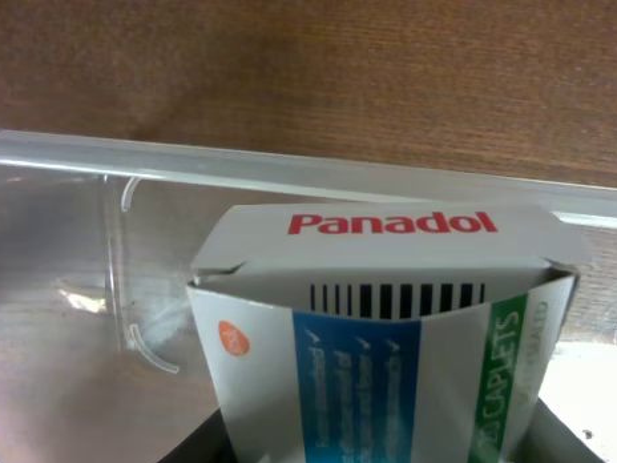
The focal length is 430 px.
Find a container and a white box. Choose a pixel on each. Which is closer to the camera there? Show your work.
Container: at (83, 214), depth ≈ 19.2 cm
White box: at (390, 394), depth ≈ 6.2 cm
Depths: 6.2 < 19.2
Closer: white box
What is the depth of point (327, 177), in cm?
17.7
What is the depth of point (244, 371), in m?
0.063
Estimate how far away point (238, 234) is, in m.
0.067
